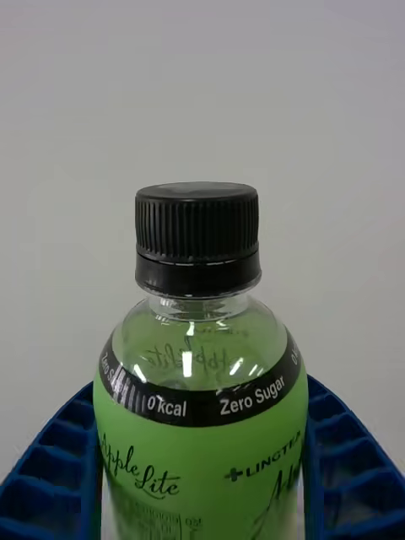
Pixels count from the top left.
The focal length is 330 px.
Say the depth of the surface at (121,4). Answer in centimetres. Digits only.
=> 27.5
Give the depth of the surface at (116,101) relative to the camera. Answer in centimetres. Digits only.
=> 28.7
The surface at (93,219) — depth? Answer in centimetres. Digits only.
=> 30.1
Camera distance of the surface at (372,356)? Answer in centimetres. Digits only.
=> 30.3
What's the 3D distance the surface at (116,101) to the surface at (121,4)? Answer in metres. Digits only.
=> 0.077
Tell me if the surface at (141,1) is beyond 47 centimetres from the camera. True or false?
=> False.
